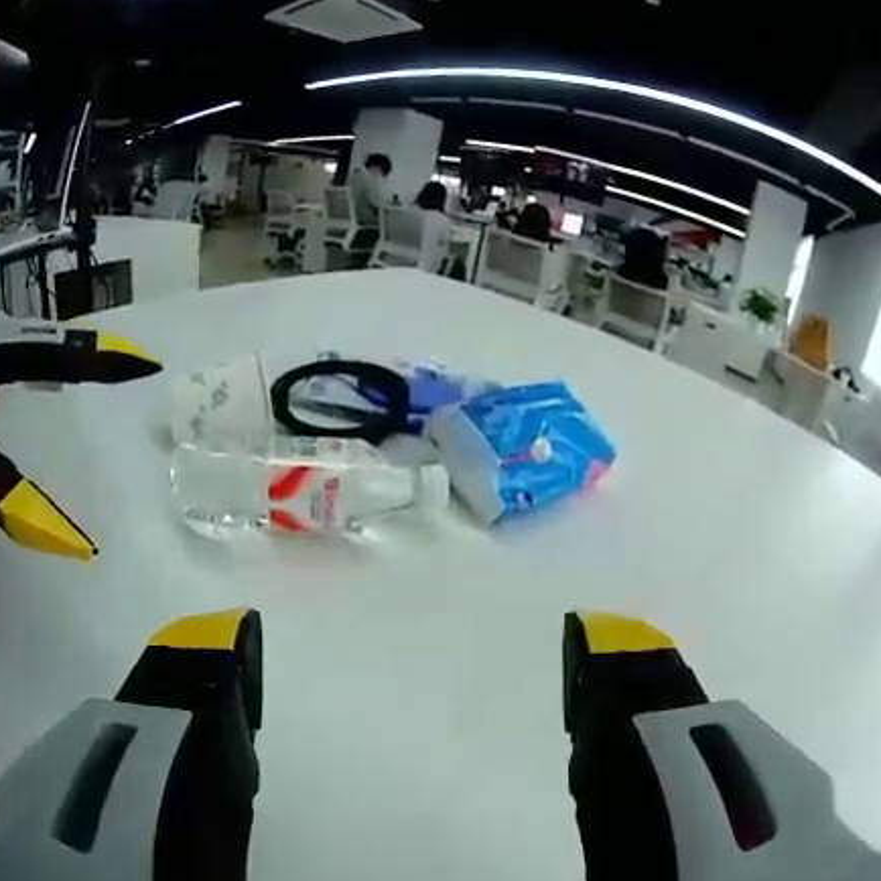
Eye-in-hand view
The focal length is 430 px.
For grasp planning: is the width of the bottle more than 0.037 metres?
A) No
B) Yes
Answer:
B
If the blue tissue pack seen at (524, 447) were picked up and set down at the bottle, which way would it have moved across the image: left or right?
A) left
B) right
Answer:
A
